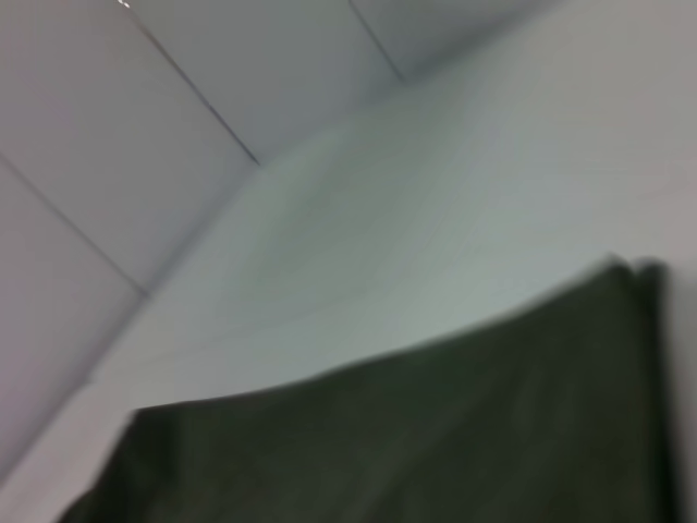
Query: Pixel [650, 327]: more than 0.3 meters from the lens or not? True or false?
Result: true
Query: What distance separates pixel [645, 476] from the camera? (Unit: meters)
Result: Around 0.303 meters.
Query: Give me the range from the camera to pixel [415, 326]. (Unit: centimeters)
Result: About 53.1 centimeters.
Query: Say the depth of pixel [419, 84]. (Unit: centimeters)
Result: Somewhere near 105.8 centimeters.
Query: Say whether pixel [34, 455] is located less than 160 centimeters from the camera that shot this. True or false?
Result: true
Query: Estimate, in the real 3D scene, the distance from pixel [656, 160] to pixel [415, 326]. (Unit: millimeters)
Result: approx 218 millimeters
